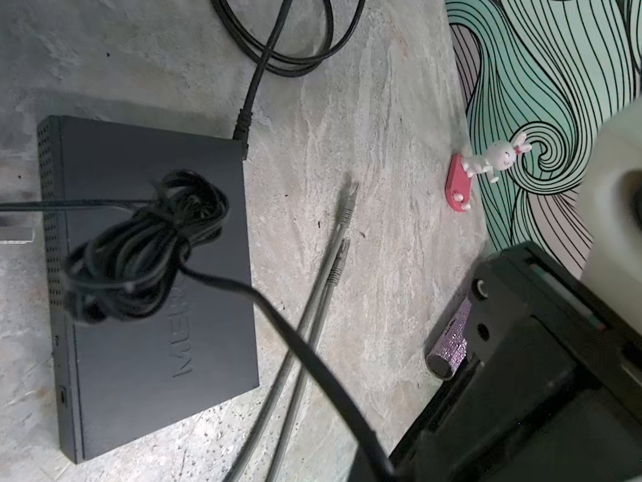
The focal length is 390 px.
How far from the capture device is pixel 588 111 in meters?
0.524

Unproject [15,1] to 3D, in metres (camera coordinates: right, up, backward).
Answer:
(-0.152, 0.115, -0.229)

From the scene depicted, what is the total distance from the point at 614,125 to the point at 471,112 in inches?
25.52

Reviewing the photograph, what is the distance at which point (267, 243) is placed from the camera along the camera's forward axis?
0.326 meters

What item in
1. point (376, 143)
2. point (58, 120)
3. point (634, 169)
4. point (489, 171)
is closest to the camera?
point (634, 169)

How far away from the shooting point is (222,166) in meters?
0.274

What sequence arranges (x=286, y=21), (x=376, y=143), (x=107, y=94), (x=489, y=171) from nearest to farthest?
(x=107, y=94) → (x=286, y=21) → (x=376, y=143) → (x=489, y=171)

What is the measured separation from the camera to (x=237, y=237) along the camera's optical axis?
0.280 meters

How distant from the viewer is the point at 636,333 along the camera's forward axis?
10.4 cm

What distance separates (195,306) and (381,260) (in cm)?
21.4

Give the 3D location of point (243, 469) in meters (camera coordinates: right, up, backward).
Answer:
(-0.051, -0.149, -0.298)

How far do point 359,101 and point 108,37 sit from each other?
0.741 ft

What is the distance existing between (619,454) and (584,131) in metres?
0.595

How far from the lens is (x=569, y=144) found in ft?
1.819

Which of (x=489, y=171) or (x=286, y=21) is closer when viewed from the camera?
(x=286, y=21)

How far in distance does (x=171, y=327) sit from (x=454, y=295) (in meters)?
0.385

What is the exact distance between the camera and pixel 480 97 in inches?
24.62

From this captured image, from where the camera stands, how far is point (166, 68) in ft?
0.914

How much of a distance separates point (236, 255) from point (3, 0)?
16.8 cm

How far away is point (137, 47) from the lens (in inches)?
10.49

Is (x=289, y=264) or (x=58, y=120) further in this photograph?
(x=289, y=264)

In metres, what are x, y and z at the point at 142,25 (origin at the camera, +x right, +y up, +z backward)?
(-0.110, 0.128, -0.269)

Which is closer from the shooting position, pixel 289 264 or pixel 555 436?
pixel 555 436
